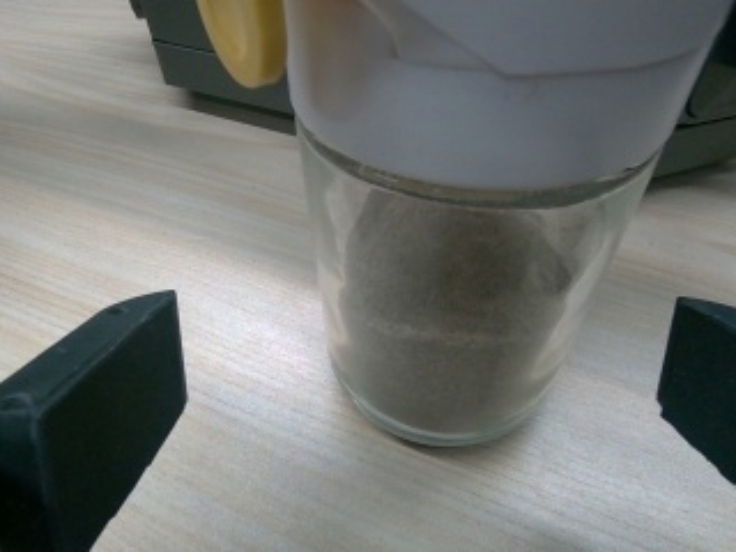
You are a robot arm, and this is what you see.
- At what distance from the camera does the surface at (635, 507) appear?
(1) 6 cm (2) 23 cm (3) 12 cm (4) 3 cm
- (3)
- If I'm looking through this camera, how far away is the surface at (35, 54)?
(1) 20 cm (2) 12 cm (3) 35 cm
- (3)
- Please tell me the depth of the surface at (251, 428) as seen from the camera.
(1) 14 cm (2) 7 cm
- (1)
- From where this photo was taken, how far away is the surface at (431, 265)?
(1) 9 cm (2) 4 cm (3) 2 cm
- (1)
- Let me know the depth of the surface at (514, 102).
(1) 10 cm (2) 4 cm (3) 2 cm (4) 6 cm
- (4)
- How distant is the surface at (309, 146) from the surface at (431, 265)? No need to be exact.
- 3 cm.
- the surface at (127, 523) further from lens than the surface at (309, 146)
(1) Yes (2) No
- (1)
- Could you tell me how far apart the surface at (251, 428) and the surface at (514, 102) really are?
(1) 11 cm (2) 7 cm (3) 4 cm
- (1)
